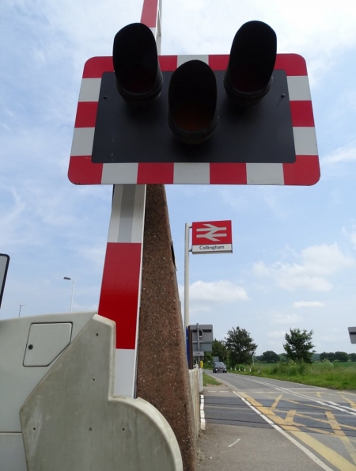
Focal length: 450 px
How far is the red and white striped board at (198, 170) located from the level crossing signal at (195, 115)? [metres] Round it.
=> 0.28
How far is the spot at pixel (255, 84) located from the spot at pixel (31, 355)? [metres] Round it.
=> 1.57
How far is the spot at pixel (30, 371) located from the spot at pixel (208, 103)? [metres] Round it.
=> 1.41
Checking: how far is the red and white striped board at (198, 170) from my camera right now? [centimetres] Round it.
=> 214
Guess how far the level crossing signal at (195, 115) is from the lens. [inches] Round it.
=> 86
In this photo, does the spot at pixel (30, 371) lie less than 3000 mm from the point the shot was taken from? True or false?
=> True.
